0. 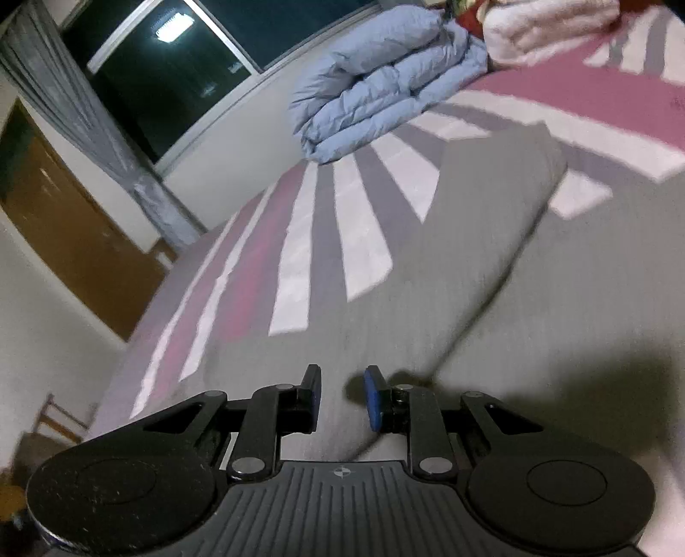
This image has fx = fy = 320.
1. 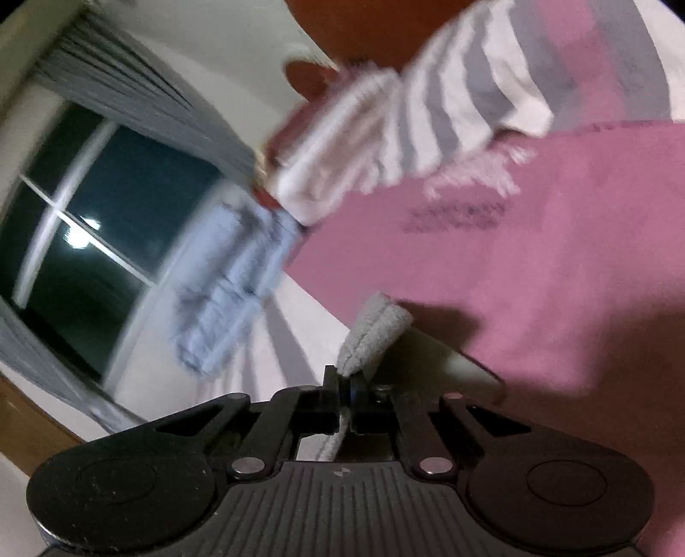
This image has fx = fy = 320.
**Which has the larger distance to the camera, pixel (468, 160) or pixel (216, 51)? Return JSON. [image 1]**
{"result": "pixel (216, 51)"}

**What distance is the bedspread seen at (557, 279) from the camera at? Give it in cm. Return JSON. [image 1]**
{"result_cm": 15.0}

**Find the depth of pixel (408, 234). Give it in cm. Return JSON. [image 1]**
{"result_cm": 34.6}

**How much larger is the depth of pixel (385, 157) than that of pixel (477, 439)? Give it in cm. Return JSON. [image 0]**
{"result_cm": 43.8}

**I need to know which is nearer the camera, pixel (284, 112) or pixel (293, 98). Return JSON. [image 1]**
{"result": "pixel (293, 98)"}

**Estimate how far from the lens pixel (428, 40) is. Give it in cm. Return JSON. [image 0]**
{"result_cm": 51.2}

